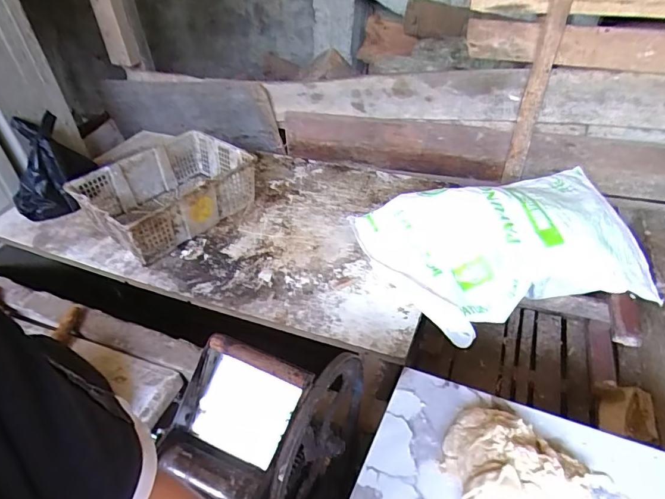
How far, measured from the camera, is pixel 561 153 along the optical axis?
1450mm

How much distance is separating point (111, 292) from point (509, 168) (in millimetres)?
1321

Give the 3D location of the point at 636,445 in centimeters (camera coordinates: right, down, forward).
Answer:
(41.3, 26.6, 59.7)

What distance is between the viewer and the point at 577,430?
2.041 ft

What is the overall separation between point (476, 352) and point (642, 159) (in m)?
0.840

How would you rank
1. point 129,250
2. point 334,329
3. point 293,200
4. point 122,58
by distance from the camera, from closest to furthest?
point 334,329 < point 129,250 < point 293,200 < point 122,58

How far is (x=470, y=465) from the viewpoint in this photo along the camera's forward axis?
1.831 feet

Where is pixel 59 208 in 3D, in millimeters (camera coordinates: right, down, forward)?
(-863, -129, 1426)

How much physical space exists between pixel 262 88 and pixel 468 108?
71.1 cm

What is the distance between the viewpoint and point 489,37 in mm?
1421

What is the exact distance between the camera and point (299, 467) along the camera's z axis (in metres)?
0.623

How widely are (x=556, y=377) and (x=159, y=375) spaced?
3.208 ft

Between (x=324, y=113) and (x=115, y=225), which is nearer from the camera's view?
(x=115, y=225)

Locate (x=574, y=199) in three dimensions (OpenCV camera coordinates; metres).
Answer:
(0.617, -0.127, 1.122)

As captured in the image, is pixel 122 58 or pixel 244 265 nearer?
pixel 244 265

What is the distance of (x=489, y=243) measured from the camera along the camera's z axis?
1.064m

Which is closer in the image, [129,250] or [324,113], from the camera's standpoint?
[129,250]

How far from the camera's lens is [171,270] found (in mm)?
1257

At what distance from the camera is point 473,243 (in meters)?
1.078

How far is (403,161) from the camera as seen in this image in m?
1.629

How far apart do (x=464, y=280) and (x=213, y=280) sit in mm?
659

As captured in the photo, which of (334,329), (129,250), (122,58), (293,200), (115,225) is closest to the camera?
(334,329)

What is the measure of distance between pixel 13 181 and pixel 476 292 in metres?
1.401
